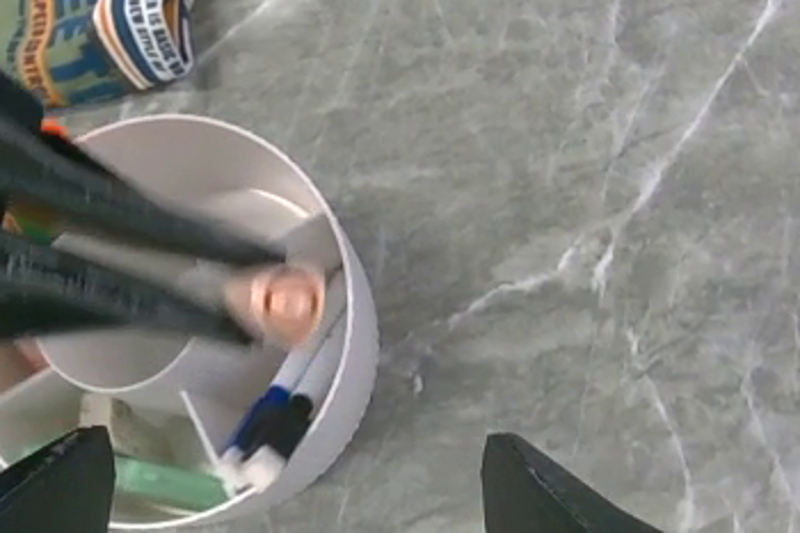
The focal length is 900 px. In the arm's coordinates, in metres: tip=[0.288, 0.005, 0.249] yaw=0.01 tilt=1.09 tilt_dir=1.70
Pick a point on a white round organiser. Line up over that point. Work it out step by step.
White round organiser: pixel (193, 385)
Where the gripper would land: (444, 497)
Error right in the picture ~ -0.071 m
Error up in the picture ~ 0.034 m
Picture right, in the arm's axes = (cos(yaw), sin(yaw)) = (cos(0.01), sin(0.01)) = (1.000, 0.010)
Picture up, in the arm's axes = (-sin(yaw), cos(yaw)) = (-0.010, 1.000)
Move = error right * picture right + error up * picture up = -0.071 * (1.000, 0.010) + 0.034 * (-0.010, 1.000) = (-0.071, 0.033) m
Target = tip + move = (0.288, 0.005) + (-0.071, 0.033) = (0.217, 0.038) m
Length of the move = sqrt((-0.071)**2 + 0.033**2) = 0.078 m
Lined up before moving (within 0.02 m)? 0.078 >= 0.02, so no
